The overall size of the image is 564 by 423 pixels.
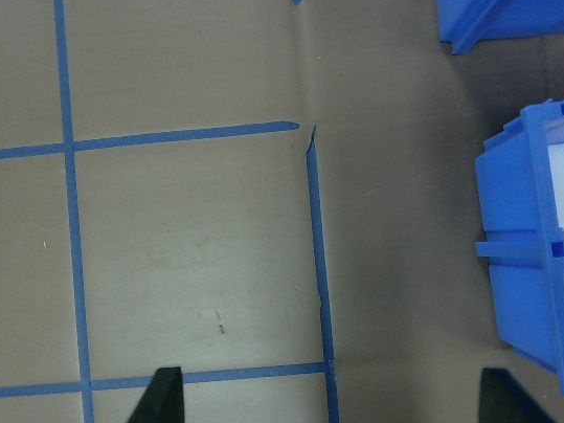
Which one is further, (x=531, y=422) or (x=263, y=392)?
(x=263, y=392)

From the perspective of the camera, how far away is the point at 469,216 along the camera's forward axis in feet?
1.503

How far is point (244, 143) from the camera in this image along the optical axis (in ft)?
1.552

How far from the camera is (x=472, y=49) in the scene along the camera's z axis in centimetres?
46.9

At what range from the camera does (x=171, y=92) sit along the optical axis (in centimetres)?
48.0

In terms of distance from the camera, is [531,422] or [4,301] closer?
[531,422]

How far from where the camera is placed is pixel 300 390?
455 millimetres

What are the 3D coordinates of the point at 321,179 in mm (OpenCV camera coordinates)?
(38, -31, 467)

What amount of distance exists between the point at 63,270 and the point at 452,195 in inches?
15.10

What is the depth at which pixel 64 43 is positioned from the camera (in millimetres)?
488

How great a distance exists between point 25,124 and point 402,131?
37.1cm

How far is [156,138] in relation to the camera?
0.478 metres

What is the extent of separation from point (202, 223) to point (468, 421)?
12.26 inches

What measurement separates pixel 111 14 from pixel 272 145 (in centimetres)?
20.9

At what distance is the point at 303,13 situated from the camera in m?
0.479

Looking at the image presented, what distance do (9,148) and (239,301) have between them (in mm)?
275

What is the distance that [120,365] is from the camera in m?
0.465

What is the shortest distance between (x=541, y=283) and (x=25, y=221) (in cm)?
46.2

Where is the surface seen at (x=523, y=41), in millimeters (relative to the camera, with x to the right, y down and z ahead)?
(232, -163, 467)

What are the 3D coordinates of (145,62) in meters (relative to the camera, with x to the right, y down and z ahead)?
(-0.135, -0.148, 0.483)

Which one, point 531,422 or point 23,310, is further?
point 23,310
